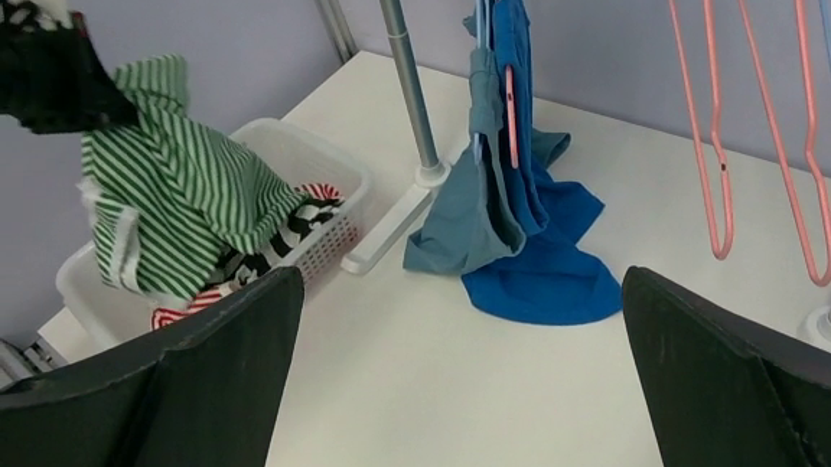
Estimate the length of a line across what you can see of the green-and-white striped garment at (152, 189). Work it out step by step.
Real span ≈ 15.7 cm
Edges: (94, 240), (218, 132)
Span in the image = √((218 - 94)² + (240 - 132)²) = 164 px
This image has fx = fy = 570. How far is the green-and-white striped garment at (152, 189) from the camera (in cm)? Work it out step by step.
Distance from the camera = focal length · real span / span in the image = 570 · 15.7 / 164 = 54.6 cm
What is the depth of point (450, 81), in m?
0.987
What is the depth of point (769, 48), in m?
0.648
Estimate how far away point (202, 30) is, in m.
0.872
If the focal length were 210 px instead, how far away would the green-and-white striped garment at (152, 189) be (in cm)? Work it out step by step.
Distance from the camera = focal length · real span / span in the image = 210 · 15.7 / 164 = 20.1 cm
